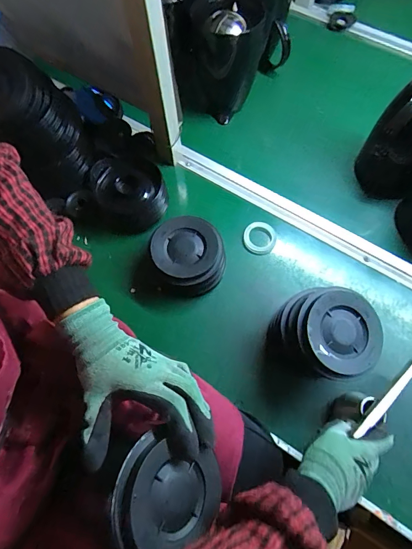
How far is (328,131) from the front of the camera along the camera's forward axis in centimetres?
74.5

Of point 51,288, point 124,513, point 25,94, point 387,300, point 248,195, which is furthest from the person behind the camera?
point 248,195

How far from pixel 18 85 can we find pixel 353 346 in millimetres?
583

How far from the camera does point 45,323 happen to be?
1.485 ft

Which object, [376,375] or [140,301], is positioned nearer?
[376,375]

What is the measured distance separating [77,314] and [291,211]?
17.09 inches

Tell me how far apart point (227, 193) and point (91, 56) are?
1.117 feet

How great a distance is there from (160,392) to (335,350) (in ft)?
0.788

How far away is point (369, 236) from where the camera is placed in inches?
25.64

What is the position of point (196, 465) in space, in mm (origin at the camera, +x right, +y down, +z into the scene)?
(-9, 192, 360)

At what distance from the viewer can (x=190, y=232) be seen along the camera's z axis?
580mm

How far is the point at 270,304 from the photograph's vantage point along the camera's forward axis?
1.942ft

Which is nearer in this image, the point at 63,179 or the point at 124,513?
the point at 124,513

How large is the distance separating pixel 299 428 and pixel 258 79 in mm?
731

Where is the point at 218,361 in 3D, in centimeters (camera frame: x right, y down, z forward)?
(2.0, 14.0, 57.6)

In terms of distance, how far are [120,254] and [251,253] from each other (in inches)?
8.94

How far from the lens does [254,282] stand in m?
0.608

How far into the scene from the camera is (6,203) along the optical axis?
1.163 ft

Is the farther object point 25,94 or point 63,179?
point 63,179

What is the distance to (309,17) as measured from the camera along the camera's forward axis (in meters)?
0.835

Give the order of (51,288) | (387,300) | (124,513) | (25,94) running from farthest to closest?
(387,300)
(25,94)
(51,288)
(124,513)

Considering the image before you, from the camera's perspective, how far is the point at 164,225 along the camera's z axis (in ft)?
1.929

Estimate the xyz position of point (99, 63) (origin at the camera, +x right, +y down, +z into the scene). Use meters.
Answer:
(-0.192, -0.378, 0.640)
